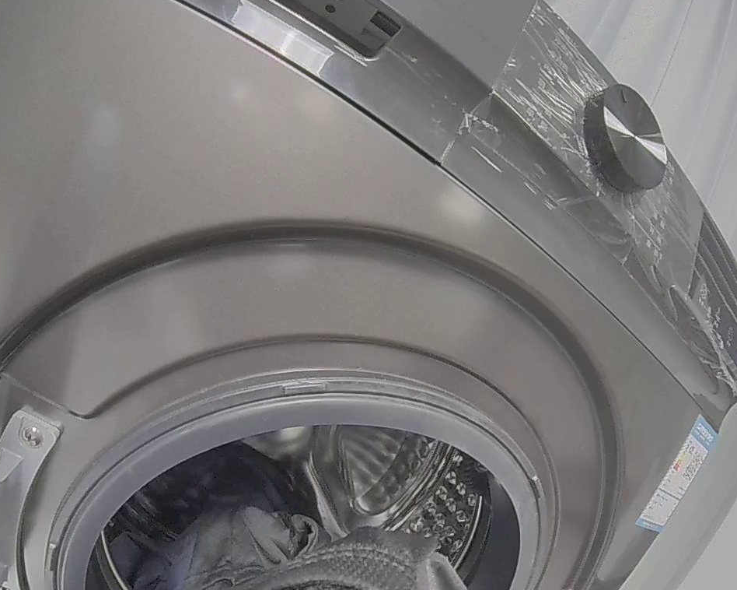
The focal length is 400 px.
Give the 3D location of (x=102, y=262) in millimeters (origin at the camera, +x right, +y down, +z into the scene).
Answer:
(-106, -15, 146)

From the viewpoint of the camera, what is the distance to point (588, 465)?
0.243m

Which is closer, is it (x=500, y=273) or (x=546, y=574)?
(x=500, y=273)

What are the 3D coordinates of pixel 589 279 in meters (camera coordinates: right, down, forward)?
(0.123, -0.010, 0.207)

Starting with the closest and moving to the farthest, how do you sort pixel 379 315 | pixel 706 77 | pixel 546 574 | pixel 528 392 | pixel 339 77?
pixel 339 77 → pixel 379 315 → pixel 528 392 → pixel 546 574 → pixel 706 77

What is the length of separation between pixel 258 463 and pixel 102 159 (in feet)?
1.394

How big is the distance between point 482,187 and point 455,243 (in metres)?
0.029

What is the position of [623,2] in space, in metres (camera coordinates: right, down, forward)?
(0.689, -0.842, 0.875)

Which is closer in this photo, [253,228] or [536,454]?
[253,228]

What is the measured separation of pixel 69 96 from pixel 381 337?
0.554 ft

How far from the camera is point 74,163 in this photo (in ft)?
0.444

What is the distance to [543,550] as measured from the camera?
249 millimetres

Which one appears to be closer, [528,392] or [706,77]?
[528,392]

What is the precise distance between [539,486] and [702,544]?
8.045ft

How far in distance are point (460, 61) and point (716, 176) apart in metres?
1.472

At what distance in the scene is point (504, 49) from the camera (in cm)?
17.0

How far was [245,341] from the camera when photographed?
0.171 metres

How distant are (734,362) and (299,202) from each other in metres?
0.367

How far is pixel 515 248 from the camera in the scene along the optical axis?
0.631 ft

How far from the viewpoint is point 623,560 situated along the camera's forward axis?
278 millimetres

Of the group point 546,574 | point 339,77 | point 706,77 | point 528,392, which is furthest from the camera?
point 706,77

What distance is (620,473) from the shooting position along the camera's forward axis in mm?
252

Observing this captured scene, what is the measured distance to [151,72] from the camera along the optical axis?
13.8 centimetres
